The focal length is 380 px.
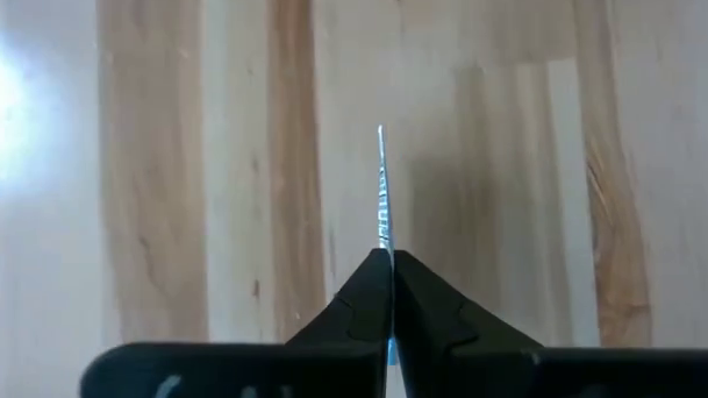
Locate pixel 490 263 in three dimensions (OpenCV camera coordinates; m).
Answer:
(0.044, 0.021, 0.120)

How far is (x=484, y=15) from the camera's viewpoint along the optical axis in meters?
0.127

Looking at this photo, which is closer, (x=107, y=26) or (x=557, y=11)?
(x=557, y=11)

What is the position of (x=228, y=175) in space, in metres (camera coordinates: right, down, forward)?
(-0.045, -0.008, 0.136)

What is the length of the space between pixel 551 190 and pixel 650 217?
0.100 feet

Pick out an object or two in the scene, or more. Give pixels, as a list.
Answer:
- thin white packet (383, 184)

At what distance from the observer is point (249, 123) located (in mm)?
136

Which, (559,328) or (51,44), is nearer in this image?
(559,328)

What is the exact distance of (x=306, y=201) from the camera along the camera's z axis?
0.429 feet

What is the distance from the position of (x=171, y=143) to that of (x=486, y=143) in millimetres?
112

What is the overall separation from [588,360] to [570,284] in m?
0.095

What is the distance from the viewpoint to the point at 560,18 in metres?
0.123

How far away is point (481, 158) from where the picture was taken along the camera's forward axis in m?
0.123

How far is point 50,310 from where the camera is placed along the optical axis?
0.142 meters

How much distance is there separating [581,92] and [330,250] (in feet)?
0.319

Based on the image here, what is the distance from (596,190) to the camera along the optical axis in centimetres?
11.7

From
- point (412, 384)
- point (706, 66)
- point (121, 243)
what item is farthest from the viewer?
point (121, 243)

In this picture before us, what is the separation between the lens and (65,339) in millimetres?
140
